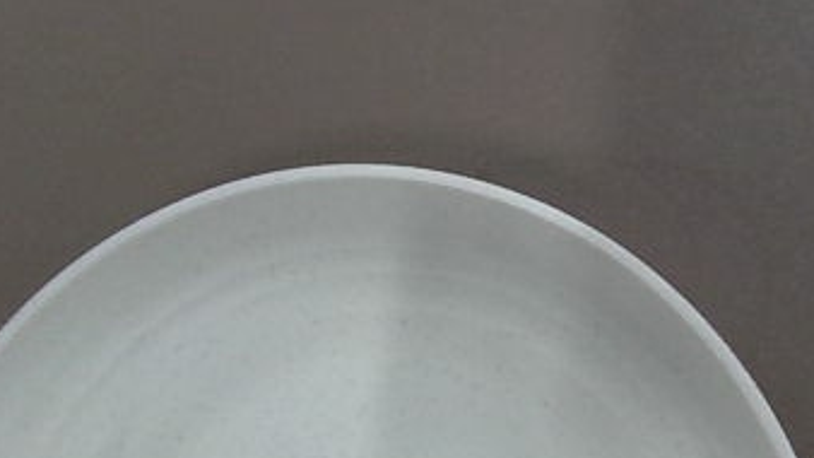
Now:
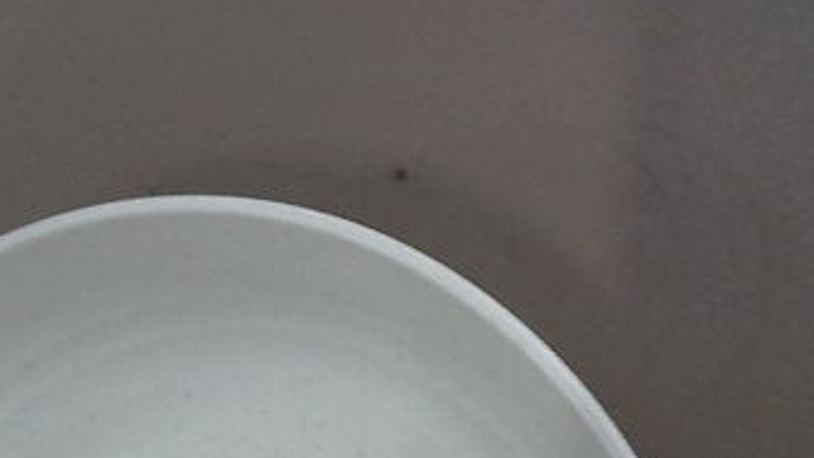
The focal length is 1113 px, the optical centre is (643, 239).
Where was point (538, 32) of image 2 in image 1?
[588, 73]
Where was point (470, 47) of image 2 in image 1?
[530, 80]
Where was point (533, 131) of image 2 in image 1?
[579, 158]
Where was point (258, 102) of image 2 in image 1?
[342, 108]
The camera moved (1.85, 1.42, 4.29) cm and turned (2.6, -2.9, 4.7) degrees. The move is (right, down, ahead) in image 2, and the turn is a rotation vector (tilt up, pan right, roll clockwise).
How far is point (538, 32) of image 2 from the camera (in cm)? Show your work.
Same point in image 1: (588, 73)
Lens distortion: small
Corrected for the turn = (588, 73) rotated by (-2.6, 2.9, -4.7) degrees = (633, 127)
Parallax in x = 633 - 538 = 95 px
Pixels from centre = 633 - 643 = -10 px
Depth = (focal length * move right - pixels from centre * move ahead) / parallax = (1113 * 1.85 - (-10) * 4.29) / 95 = (2059.05 - (-42.9)) / 95 = 2101.95 / 95 = 22.1 cm
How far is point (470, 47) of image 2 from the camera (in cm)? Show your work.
Same point in image 1: (530, 80)
Lens distortion: small
Corrected for the turn = (530, 80) rotated by (-2.6, 2.9, -4.7) degrees = (577, 139)
Parallax in x = 577 - 470 = 107 px
Pixels from centre = 577 - 643 = -66 px
Depth = (focal length * move right - pixels from centre * move ahead) / parallax = (1113 * 1.85 - (-66) * 4.29) / 107 = (2059.05 - (-283.14)) / 107 = 2342.19 / 107 = 21.9 cm
